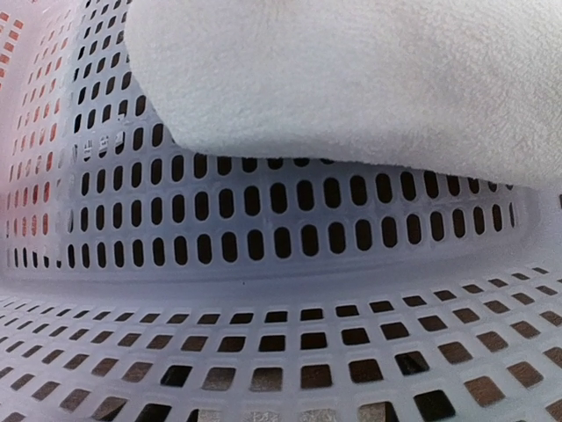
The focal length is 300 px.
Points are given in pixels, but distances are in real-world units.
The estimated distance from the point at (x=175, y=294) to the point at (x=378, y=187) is 9.8 centimeters.
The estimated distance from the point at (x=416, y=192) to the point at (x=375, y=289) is 4.5 centimeters.
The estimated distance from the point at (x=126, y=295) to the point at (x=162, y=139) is 7.5 centimeters.
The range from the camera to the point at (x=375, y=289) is 11.3 centimeters.
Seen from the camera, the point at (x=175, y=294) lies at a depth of 11.9 centimeters.
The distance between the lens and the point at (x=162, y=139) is 13.2 centimeters.
